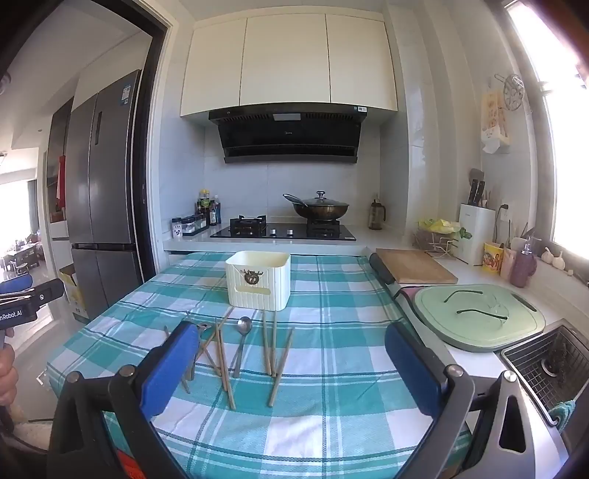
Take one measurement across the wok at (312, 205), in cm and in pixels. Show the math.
True span ≈ 30.4 cm
Edge pixels: (293, 205), (348, 205)
Span in pixels = 348 - 293 = 55 px
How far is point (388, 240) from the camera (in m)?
1.086
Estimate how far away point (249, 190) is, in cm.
153.3
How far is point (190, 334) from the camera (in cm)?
9.9
